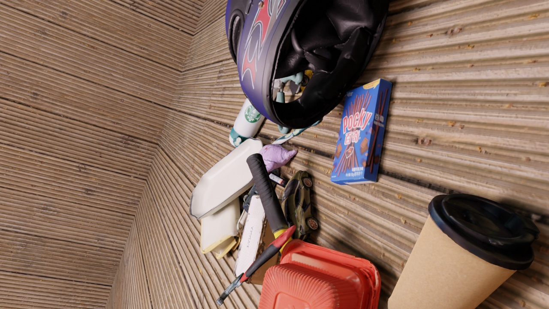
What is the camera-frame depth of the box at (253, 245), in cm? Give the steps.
Edges: (257, 195), (239, 275)
Real size across the view ≈ 16.0 cm
Size in the image = sqrt((257 - 239)^2 + (275 - 195)^2) = 82 px
Focal length ≈ 390 px
Distance from the camera = focal length * real size / size in the image = 390 * 16.0 / 82 = 76.1 cm
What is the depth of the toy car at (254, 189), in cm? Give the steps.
Edges: (242, 206), (280, 172)
Real size across the view ≈ 11.1 cm
Size in the image = sqrt((280 - 242)^2 + (206 - 172)^2) = 51 px
Distance from the camera = focal length * real size / size in the image = 390 * 11.1 / 51 = 84.9 cm
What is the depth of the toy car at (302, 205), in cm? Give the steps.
Edges: (295, 172), (304, 240)
Real size across the view ≈ 12.2 cm
Size in the image = sqrt((304 - 295)^2 + (240 - 172)^2) = 69 px
Distance from the camera = focal length * real size / size in the image = 390 * 12.2 / 69 = 69.0 cm
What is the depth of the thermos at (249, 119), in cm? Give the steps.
Edges: (254, 107), (234, 147)
Real size across the view ≈ 11.3 cm
Size in the image = sqrt((254 - 234)^2 + (147 - 107)^2) = 45 px
Distance from the camera = focal length * real size / size in the image = 390 * 11.3 / 45 = 97.9 cm
